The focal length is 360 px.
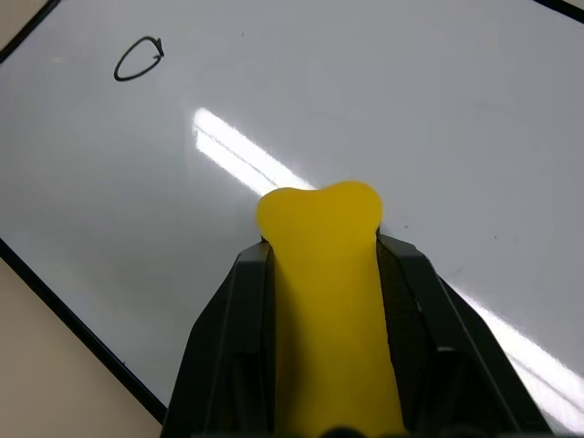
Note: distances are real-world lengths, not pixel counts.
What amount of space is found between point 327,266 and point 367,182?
38 millimetres

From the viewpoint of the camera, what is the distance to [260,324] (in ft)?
0.214

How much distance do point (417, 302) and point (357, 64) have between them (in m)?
0.097

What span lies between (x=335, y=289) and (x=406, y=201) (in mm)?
41

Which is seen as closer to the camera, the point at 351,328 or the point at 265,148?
the point at 351,328

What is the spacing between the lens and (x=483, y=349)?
62 millimetres

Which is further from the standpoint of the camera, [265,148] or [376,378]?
[265,148]

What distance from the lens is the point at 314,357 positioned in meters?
0.087

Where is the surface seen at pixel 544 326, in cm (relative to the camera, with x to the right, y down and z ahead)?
(7.0, 2.9, 9.6)

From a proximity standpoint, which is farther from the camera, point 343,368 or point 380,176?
point 380,176

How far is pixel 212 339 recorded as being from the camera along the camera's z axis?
6.5cm

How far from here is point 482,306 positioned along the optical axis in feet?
0.331

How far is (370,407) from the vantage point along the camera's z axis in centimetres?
8.1

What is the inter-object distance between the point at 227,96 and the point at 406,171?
0.071 m

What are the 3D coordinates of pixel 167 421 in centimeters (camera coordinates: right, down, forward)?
(-1.9, 3.2, 5.6)

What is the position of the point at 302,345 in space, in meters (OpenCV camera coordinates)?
(0.004, 0.031, 0.088)

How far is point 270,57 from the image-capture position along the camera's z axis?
0.451ft

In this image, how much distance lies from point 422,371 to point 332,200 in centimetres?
5.0

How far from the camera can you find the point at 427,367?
0.064m

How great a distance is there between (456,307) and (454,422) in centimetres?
2.0

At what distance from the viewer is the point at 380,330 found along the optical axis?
0.087 meters
